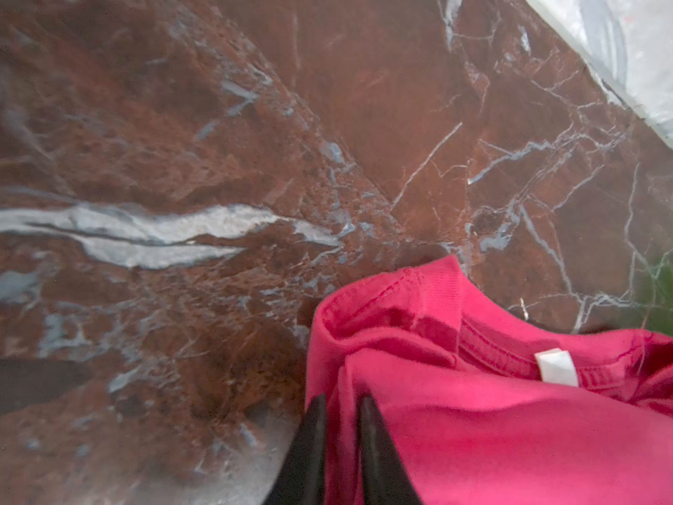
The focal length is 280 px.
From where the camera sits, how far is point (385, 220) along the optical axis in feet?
0.407

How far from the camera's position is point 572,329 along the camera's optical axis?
0.540ft

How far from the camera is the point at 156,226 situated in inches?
3.73

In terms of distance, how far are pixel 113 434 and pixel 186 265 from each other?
0.172ft

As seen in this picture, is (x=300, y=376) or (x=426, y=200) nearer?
(x=300, y=376)

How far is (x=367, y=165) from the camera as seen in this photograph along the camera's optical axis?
0.400 ft

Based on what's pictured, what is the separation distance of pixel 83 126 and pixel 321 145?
0.077m

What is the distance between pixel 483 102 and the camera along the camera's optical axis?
146mm

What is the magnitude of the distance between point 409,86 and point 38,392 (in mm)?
170

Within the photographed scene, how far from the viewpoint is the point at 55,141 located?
0.087m

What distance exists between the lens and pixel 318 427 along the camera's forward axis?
78 mm

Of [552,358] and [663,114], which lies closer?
[552,358]

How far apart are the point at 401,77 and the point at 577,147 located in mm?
128

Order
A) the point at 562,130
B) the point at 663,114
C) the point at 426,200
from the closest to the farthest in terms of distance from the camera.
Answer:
the point at 426,200, the point at 562,130, the point at 663,114

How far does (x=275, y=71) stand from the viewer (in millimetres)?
110

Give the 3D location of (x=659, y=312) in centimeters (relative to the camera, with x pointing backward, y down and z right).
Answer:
(-19.8, 4.1, 23.3)

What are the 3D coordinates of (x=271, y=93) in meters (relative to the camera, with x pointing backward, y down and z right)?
(-0.109, -0.057, -0.025)

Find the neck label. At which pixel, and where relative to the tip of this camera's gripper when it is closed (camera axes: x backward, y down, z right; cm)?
(557, 367), offset (-4.7, 0.4, 11.1)
